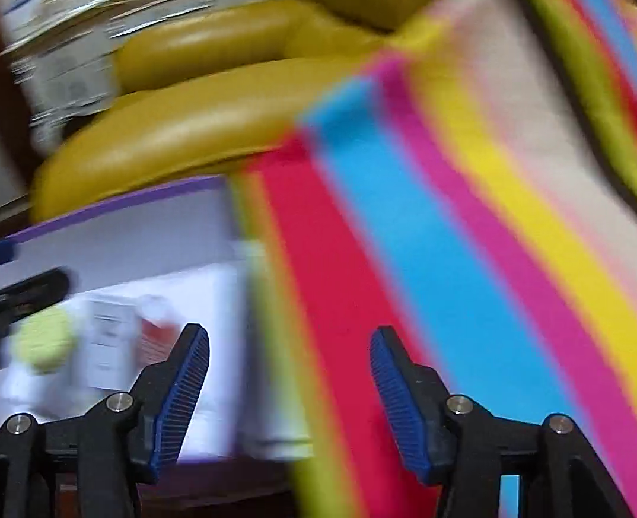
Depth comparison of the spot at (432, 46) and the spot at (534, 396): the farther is the spot at (432, 46).
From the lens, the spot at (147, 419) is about 2.9 inches away.
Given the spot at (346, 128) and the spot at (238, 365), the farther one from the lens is the spot at (346, 128).
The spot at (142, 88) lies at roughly 30.0 inches from the camera.
